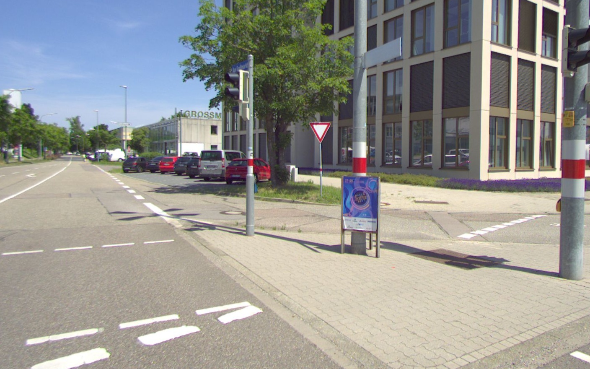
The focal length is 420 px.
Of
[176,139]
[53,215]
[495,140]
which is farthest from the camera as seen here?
[176,139]

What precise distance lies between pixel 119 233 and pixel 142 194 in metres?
9.39

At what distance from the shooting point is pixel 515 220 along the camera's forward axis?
11021mm

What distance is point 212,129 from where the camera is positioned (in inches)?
3039

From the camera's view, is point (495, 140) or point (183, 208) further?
point (495, 140)

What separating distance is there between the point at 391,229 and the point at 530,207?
25.7 ft

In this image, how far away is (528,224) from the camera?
10190 mm

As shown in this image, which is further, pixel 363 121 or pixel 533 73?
pixel 363 121

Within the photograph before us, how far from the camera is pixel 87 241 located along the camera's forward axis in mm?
7964

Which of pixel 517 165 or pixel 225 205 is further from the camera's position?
pixel 517 165

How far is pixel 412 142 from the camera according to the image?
2718cm

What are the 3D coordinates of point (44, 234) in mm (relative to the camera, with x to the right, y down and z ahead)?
(-4931, 932, 8652)

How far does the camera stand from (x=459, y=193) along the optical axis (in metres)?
17.7

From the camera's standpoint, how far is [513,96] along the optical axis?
23578 millimetres

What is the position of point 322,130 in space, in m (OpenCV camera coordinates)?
(1.03, -1.96, 15.60)

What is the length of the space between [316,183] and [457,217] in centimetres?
1211

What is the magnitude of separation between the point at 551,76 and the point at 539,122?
3.45 meters

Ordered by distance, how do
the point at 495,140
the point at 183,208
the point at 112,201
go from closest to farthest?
the point at 183,208
the point at 112,201
the point at 495,140

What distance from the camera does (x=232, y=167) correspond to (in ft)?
75.7

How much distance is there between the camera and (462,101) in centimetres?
2344

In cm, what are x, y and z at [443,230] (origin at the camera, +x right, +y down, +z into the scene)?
(337, 100, 928)

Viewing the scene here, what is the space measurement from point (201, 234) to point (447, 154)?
20.1m

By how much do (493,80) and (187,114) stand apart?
193 feet
